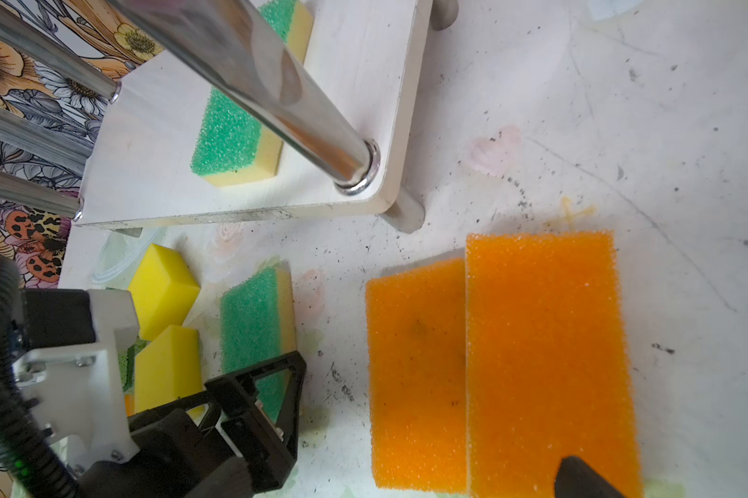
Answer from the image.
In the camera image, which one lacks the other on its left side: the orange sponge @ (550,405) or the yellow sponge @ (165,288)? The yellow sponge
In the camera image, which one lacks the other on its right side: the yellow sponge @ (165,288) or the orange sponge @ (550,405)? The orange sponge
